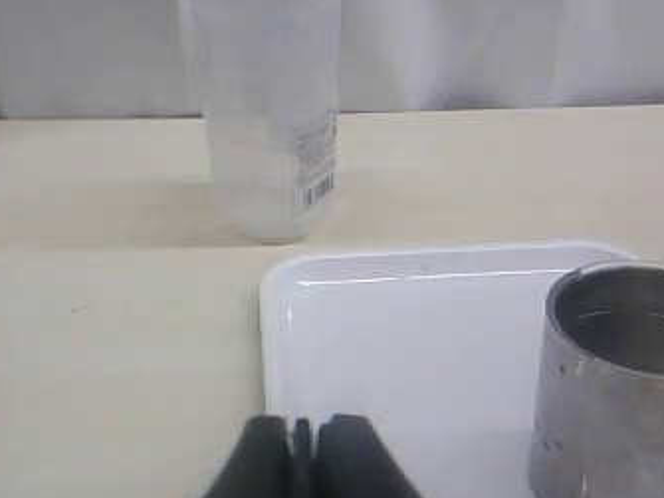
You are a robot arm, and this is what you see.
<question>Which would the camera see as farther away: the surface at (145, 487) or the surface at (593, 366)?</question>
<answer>surface at (145, 487)</answer>
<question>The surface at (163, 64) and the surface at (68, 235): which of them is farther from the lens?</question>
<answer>surface at (163, 64)</answer>
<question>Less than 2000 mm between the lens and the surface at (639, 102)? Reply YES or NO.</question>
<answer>YES</answer>
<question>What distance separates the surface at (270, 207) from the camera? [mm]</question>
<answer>523</answer>
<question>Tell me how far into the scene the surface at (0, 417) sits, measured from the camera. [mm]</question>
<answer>413</answer>
